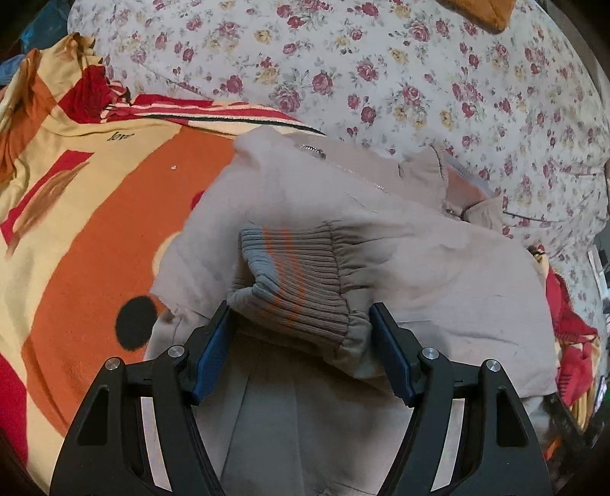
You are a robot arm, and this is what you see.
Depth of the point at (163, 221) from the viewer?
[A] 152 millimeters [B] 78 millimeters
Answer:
[A] 152 millimeters
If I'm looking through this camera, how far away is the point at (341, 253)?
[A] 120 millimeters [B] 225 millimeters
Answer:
[A] 120 millimeters
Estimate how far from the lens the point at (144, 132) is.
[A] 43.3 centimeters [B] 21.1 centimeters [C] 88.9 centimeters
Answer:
[B] 21.1 centimeters
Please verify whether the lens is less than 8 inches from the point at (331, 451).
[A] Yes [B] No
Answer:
[A] Yes
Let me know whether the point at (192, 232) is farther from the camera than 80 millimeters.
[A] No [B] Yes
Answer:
[B] Yes
